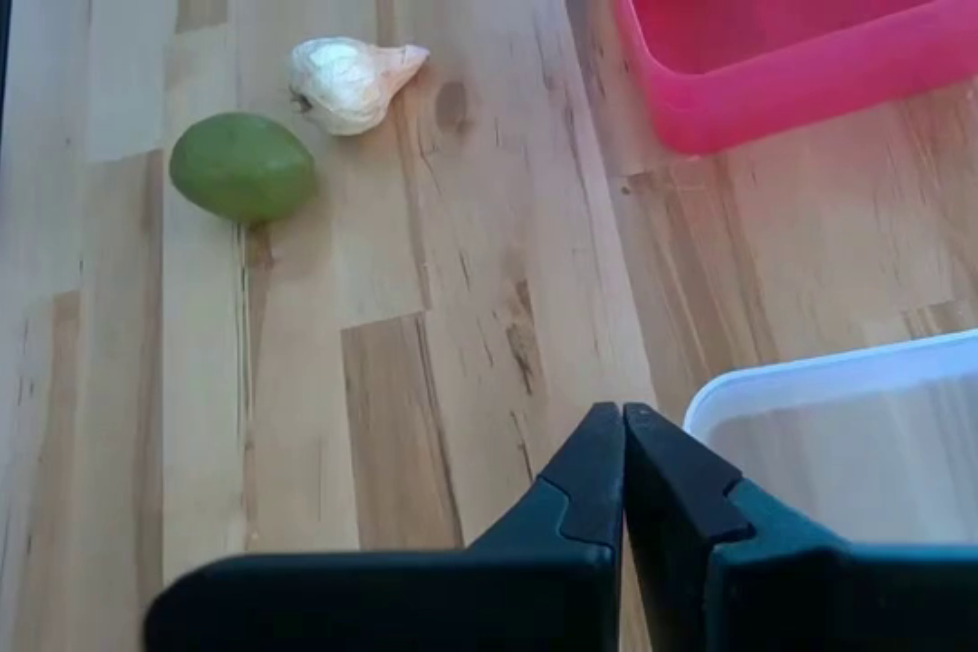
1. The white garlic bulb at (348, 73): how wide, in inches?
1.9 inches or so.
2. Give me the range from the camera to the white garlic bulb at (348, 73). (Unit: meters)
0.255 meters.
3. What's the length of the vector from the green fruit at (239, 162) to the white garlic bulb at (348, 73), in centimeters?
~6.0 centimeters
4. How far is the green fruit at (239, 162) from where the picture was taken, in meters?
The camera is 0.248 meters from the green fruit at (239, 162).
